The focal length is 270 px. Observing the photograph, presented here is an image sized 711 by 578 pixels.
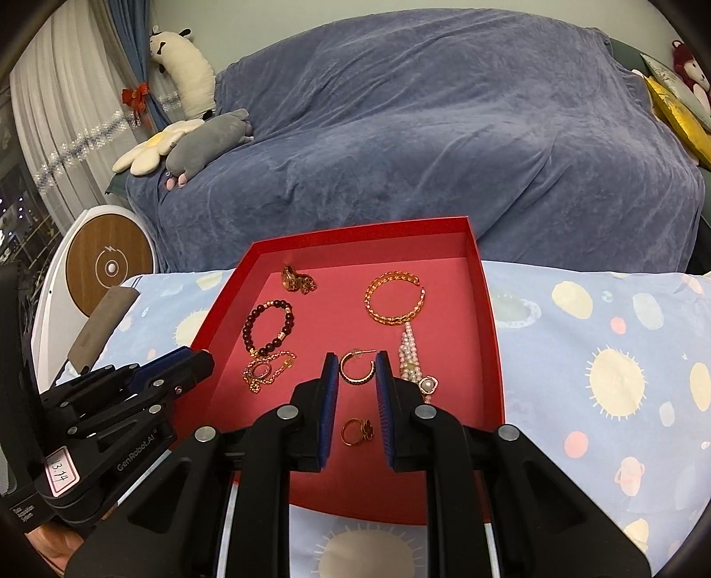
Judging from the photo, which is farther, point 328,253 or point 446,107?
point 446,107

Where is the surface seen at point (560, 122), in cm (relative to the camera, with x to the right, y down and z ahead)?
(58.6, -47.5, 50.4)

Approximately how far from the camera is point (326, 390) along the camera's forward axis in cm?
9.0

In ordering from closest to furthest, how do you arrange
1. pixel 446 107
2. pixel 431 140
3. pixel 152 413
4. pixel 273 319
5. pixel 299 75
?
pixel 152 413 < pixel 273 319 < pixel 431 140 < pixel 446 107 < pixel 299 75

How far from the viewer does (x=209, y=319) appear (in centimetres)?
23.0

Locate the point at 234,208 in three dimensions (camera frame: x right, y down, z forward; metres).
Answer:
(-0.388, -0.258, 0.789)

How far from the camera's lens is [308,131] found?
2.849 feet

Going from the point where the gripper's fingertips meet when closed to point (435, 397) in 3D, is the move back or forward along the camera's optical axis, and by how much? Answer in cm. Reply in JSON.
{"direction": "forward", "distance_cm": 4.8}

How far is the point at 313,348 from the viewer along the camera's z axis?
0.24 metres

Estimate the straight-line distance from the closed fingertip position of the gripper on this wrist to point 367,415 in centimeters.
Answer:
7.6

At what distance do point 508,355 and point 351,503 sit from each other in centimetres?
15.5

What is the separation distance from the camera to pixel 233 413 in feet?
0.67

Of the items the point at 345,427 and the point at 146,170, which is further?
the point at 146,170

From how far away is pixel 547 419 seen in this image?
139 millimetres

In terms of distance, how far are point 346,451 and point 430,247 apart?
7.87 inches

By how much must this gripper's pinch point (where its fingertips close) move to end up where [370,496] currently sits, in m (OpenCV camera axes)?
(0.008, 0.097, 0.009)

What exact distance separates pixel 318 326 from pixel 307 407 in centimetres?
17.2

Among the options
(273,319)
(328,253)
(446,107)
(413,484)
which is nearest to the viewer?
(413,484)

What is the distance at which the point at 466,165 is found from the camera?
1.781 ft

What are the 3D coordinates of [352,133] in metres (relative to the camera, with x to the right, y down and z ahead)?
(-0.009, -0.445, 0.694)

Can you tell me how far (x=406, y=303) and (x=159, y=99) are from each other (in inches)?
78.00

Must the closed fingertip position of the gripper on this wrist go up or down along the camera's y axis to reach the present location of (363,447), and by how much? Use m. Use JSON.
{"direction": "down", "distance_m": 0.072}

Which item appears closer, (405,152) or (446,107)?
(405,152)

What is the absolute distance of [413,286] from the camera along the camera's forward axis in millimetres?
257

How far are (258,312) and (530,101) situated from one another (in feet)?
3.25

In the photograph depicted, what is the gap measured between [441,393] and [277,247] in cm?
22.9

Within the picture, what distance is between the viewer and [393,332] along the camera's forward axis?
8.97 inches
